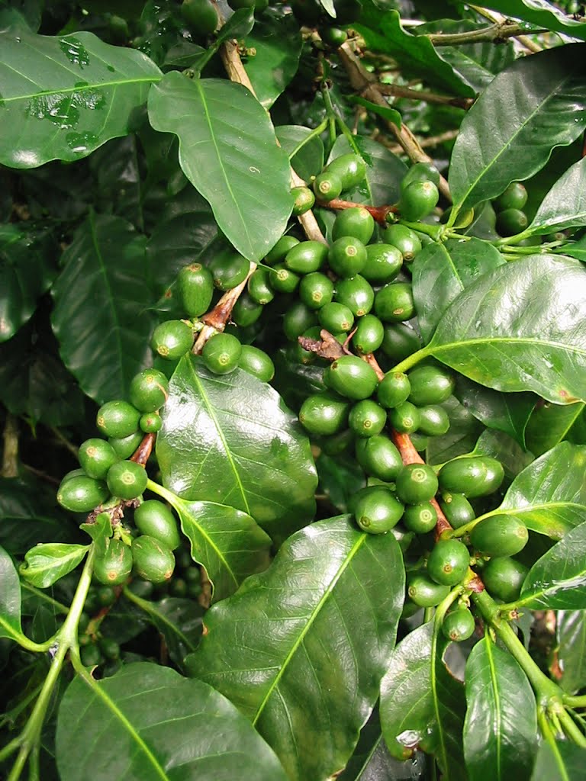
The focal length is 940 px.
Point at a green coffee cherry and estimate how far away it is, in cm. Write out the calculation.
Position in the image: (499, 535)
Endpoints: (470, 538), (528, 534)
Size in pixels = sqrt((528 - 470)^2 + (538 - 534)^2) = 58 px
True size: about 1.5 cm
Distance = focal length * true size / size in pixels = 940 * 1.5 / 58 = 24.3 cm
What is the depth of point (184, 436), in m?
0.263
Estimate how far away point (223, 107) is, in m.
0.271
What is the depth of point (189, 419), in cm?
26.5
